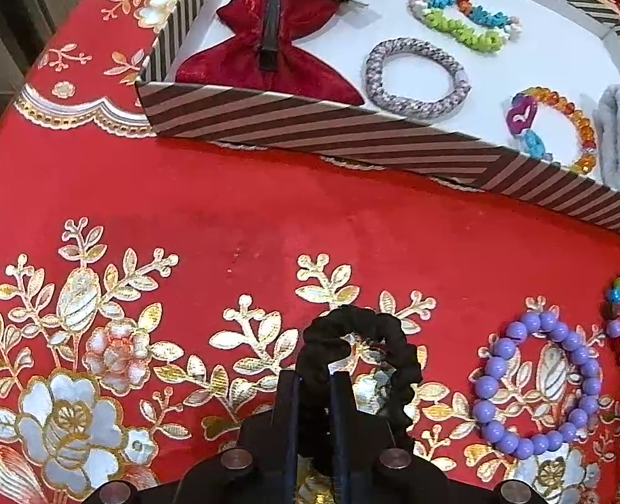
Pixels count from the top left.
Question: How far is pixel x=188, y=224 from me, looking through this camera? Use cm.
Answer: approx. 15.3 centimetres

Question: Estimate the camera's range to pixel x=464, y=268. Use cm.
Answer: approx. 15.9 centimetres

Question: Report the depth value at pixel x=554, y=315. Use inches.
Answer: approx. 5.8 inches

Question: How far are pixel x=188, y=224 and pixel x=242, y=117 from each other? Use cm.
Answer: approx. 4.7 centimetres

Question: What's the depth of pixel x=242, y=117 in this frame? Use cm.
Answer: approx. 14.7 centimetres

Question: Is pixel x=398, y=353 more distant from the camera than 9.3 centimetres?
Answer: yes

